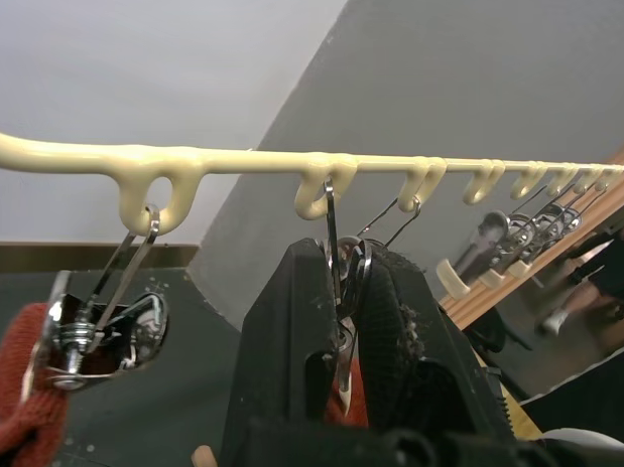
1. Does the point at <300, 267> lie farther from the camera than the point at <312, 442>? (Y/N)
Y
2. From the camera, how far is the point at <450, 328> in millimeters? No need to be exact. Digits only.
77
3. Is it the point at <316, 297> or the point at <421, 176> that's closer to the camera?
point at <316, 297>
